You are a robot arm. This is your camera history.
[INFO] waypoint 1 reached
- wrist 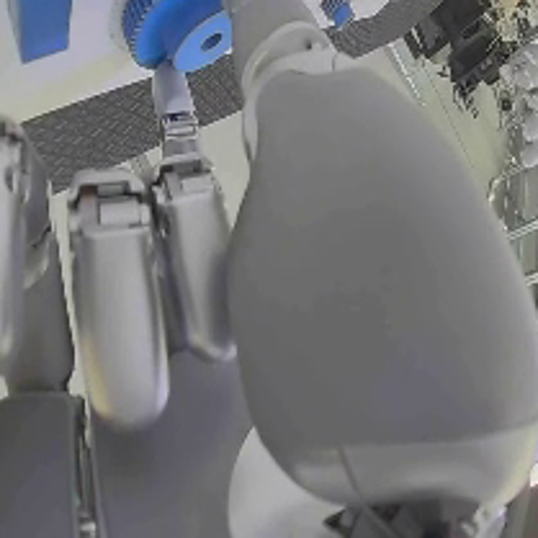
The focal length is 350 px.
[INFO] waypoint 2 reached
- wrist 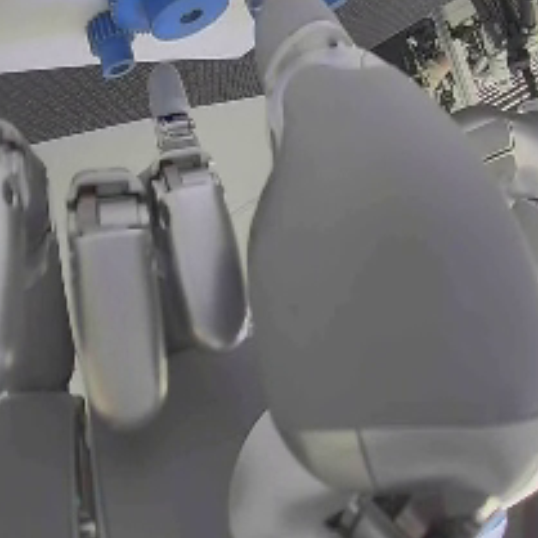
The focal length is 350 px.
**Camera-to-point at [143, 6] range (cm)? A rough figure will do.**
11 centimeters

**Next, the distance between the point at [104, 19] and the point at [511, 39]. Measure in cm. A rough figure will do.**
75 centimeters

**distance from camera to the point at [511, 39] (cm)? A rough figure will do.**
54 centimeters

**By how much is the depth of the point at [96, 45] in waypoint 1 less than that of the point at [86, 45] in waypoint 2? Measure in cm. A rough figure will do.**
3 centimeters

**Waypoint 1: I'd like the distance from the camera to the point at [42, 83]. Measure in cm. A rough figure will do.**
11 centimeters

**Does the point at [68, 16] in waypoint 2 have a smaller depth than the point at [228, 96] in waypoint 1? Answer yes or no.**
Yes

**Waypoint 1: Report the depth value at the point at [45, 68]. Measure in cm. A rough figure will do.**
11 centimeters

